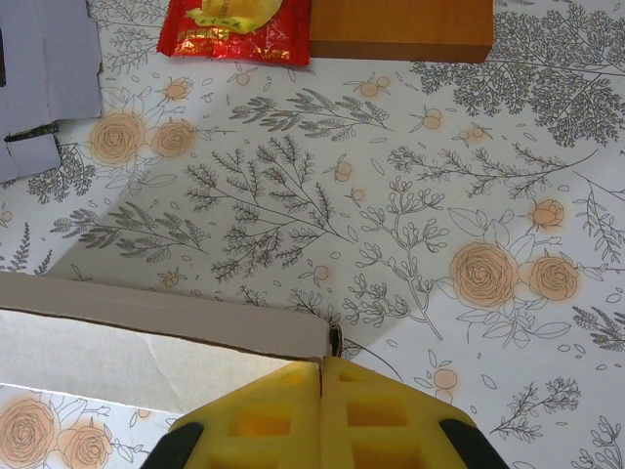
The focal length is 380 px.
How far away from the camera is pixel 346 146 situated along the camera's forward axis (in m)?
0.253

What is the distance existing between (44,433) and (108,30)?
282mm

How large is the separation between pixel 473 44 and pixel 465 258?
13.8 cm

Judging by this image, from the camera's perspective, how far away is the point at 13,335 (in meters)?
0.100

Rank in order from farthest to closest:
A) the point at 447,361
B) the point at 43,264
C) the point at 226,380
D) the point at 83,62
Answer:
the point at 83,62 > the point at 43,264 > the point at 447,361 > the point at 226,380

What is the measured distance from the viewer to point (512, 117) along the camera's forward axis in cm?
24.9

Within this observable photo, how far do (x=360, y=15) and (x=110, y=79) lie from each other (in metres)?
0.186

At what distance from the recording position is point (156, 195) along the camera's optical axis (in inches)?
10.04

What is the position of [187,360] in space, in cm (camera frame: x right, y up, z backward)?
(-3.2, -3.1, -9.4)

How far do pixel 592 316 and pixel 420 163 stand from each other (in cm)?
13.4

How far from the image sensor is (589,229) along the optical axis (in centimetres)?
23.0

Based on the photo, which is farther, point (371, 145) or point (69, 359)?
point (371, 145)

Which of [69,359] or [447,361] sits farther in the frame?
[447,361]

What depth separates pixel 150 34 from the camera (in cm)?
28.4

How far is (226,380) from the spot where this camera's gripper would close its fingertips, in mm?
23

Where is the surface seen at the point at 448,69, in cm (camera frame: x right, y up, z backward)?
(9.2, 11.3, -26.0)

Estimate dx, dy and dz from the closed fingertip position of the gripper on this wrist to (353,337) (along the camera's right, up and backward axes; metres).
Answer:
(0.021, -0.026, -0.133)

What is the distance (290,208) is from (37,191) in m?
0.179

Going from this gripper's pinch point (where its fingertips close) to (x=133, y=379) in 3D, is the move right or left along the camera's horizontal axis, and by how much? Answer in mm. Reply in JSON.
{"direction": "left", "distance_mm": 48}

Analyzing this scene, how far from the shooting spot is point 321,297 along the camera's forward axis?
23.2 cm

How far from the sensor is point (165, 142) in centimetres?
26.4

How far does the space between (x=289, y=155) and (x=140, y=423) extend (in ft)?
0.618

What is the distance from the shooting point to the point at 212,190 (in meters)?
0.253

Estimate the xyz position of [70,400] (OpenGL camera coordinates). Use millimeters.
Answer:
(-149, -101, -230)

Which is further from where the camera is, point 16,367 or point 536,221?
point 536,221

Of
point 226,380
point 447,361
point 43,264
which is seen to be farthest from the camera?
point 43,264

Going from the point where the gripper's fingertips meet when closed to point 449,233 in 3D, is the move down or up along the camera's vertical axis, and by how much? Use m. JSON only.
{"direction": "up", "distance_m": 0.036}
